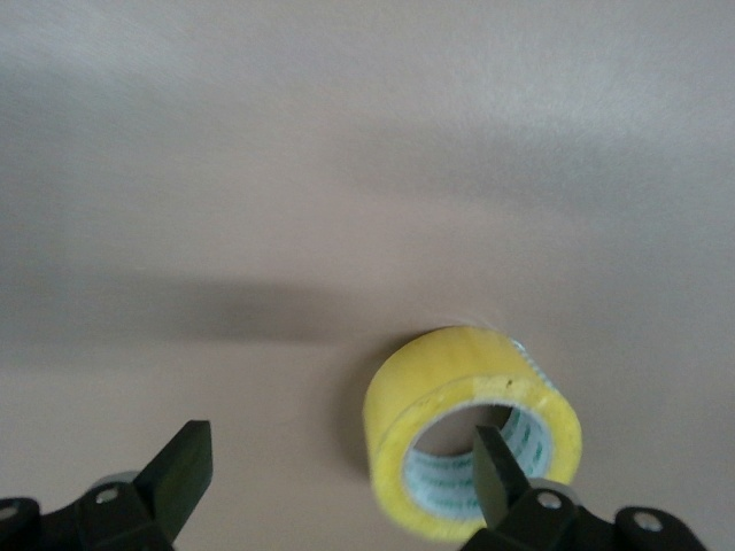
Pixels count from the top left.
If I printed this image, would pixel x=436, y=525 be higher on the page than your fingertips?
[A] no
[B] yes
[A] no

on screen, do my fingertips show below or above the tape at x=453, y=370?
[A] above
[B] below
[B] below

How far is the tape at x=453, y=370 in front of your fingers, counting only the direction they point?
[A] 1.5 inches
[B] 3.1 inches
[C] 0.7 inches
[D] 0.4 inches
[A] 1.5 inches

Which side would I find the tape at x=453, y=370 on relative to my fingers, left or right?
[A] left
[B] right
[B] right

